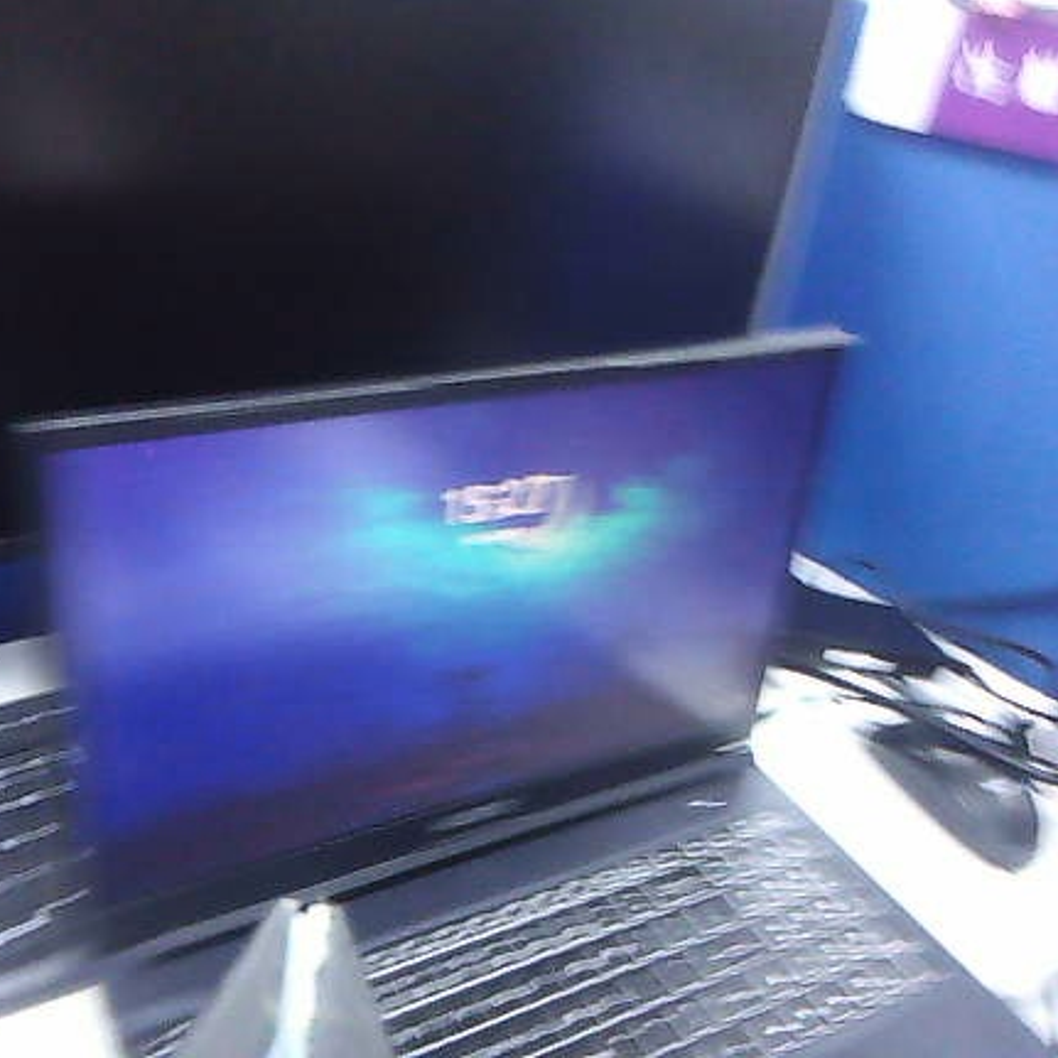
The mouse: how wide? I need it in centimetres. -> Roughly 4.1cm.
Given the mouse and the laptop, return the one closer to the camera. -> The laptop.
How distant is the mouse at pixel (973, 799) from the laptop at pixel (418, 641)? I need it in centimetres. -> Roughly 33.6cm.
